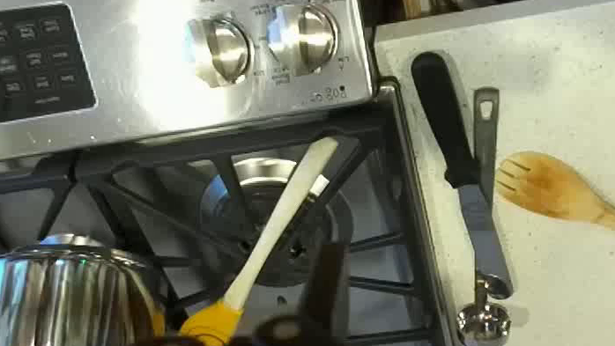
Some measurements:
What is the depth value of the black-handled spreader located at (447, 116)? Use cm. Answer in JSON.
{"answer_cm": 53.5}
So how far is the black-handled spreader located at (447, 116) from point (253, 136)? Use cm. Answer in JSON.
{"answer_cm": 16.5}
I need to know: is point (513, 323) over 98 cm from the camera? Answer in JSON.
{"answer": false}
